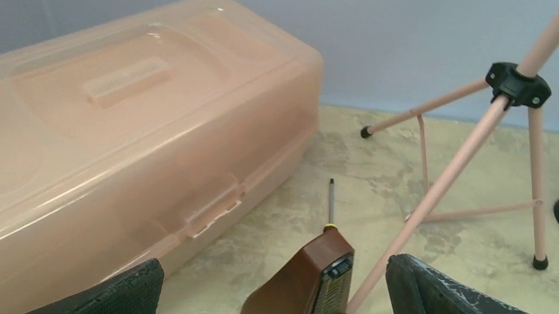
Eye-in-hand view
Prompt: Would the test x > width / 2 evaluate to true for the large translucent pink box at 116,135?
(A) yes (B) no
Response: (B)

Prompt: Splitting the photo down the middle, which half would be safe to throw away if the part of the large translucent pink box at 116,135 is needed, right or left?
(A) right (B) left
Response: (A)

